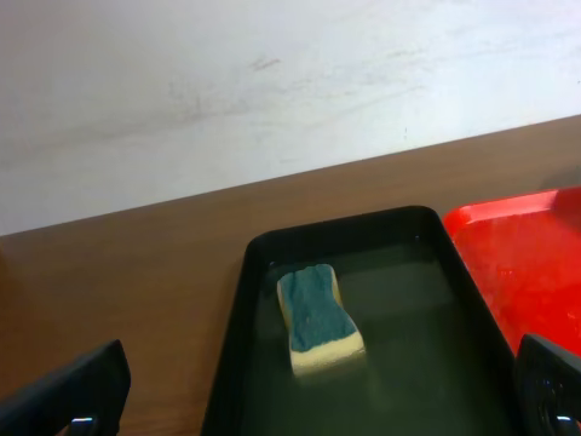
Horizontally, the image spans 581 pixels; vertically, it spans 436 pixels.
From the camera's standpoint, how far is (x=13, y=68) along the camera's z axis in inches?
22.14

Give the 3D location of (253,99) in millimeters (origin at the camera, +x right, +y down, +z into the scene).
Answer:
(-52, -170, 572)

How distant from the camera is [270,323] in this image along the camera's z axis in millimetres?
346

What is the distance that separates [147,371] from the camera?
341 mm

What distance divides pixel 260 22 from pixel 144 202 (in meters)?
0.336

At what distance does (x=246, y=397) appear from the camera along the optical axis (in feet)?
0.940

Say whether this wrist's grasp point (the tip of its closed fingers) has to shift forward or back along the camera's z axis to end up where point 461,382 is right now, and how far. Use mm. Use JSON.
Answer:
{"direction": "forward", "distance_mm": 157}

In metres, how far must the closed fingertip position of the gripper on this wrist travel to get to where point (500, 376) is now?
0.201

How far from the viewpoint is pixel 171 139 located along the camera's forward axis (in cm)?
60.6

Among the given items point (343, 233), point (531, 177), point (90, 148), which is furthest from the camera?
point (90, 148)

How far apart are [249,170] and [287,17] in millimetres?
226

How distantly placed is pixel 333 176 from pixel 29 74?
17.39 inches

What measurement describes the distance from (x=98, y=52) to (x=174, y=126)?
0.132 m

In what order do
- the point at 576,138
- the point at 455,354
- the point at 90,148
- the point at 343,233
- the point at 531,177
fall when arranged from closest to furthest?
1. the point at 455,354
2. the point at 343,233
3. the point at 531,177
4. the point at 576,138
5. the point at 90,148

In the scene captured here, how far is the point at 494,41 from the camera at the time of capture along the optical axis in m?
0.526

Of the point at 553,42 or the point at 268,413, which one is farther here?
the point at 553,42

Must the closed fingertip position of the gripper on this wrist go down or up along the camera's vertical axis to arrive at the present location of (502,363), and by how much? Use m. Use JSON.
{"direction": "down", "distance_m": 0.057}

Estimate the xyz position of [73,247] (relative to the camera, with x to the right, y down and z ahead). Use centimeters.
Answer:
(-31.1, 4.3, 59.1)

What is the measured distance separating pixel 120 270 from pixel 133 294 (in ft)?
0.226

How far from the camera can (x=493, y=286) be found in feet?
1.042

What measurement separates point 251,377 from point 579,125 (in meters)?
0.574

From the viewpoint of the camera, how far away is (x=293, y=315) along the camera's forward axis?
1.022ft

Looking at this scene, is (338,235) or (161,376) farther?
(338,235)

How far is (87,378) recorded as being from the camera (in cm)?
8.3

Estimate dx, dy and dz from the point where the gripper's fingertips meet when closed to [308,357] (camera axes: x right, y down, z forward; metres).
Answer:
(0.006, 0.065, 0.183)

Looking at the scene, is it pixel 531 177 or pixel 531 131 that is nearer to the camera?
pixel 531 177

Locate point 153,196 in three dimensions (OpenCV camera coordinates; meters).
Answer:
(-0.220, -0.034, 0.655)
